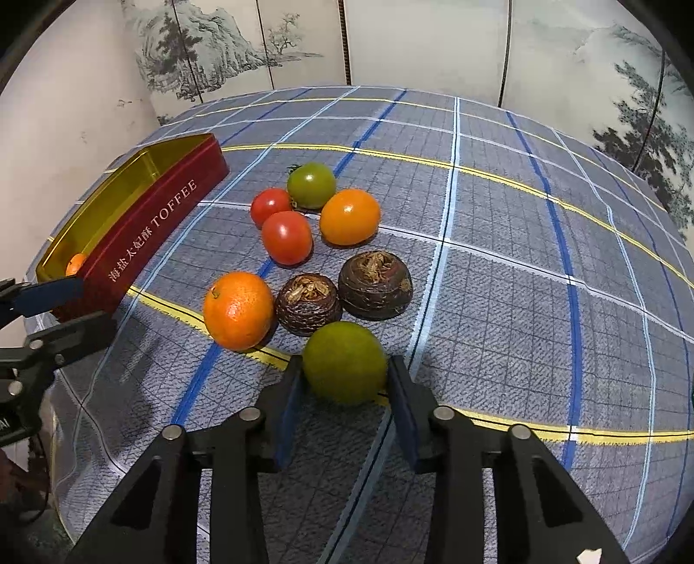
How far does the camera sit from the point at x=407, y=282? 5 inches
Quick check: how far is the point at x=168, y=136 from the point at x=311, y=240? 22 inches
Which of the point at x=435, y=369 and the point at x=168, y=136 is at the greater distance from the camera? The point at x=168, y=136
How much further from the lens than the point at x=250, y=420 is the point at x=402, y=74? 21 inches
